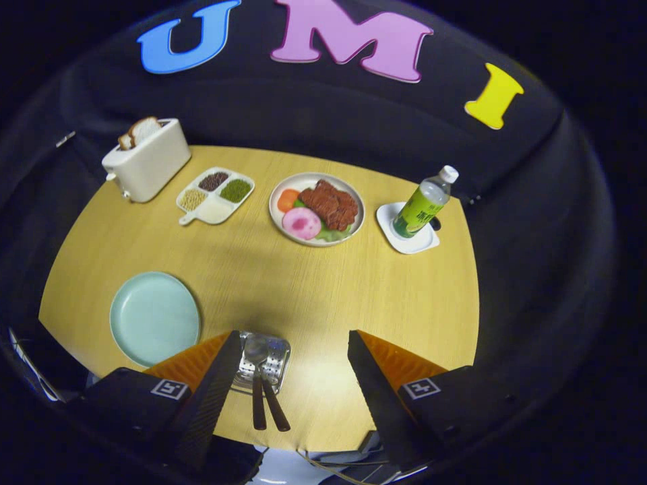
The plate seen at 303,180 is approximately 7.8 in in width.
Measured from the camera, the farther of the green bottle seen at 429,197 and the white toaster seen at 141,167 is the white toaster.
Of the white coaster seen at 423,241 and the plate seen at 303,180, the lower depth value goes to the white coaster.
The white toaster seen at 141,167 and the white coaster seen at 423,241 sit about 25.9 in from each other.
